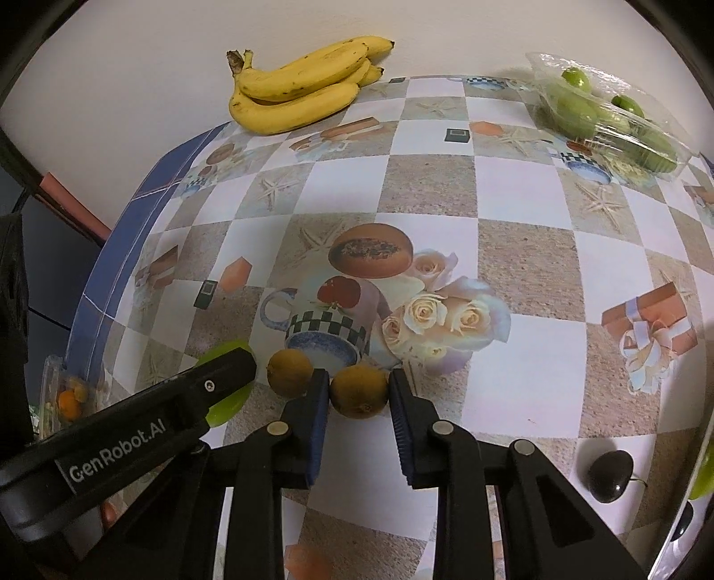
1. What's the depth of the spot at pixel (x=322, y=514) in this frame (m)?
0.114 metres
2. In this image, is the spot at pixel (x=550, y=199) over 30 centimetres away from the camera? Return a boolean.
false
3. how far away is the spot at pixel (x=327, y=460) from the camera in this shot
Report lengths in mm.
126 millimetres
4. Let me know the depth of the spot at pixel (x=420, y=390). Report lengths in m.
0.127 metres
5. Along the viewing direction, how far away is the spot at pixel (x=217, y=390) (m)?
0.106 metres
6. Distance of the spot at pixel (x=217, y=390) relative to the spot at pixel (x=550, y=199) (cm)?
22.4 centimetres
